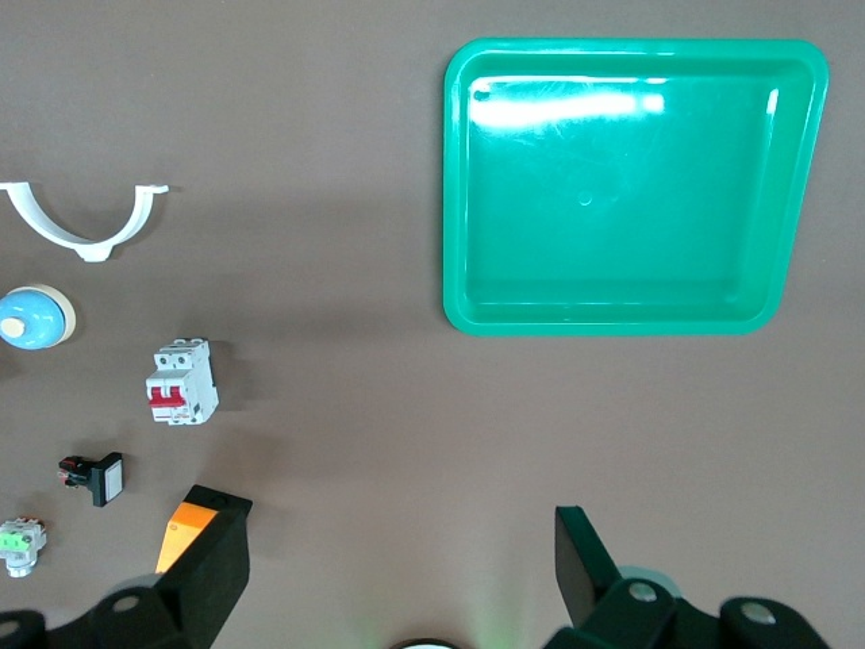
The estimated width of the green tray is 13.1 inches.
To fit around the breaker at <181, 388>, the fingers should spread 2.5 inches.
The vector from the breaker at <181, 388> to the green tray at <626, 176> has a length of 18.3 inches.
